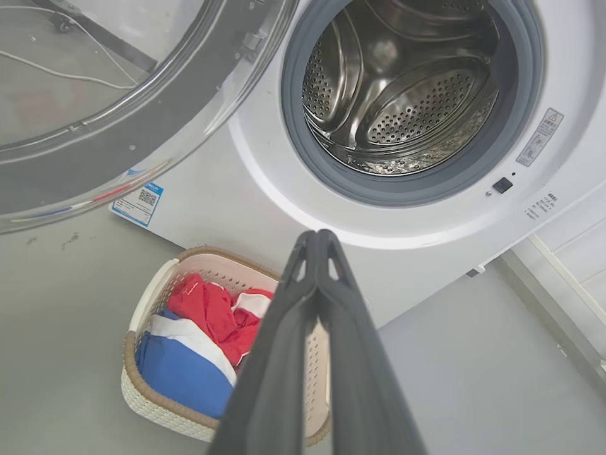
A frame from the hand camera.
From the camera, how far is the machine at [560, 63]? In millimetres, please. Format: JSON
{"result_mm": 340}
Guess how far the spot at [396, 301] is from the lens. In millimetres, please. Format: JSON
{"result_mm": 640}
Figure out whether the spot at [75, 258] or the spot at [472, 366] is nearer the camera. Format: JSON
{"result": "spot at [75, 258]"}
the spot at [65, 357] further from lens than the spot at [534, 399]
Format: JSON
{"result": false}
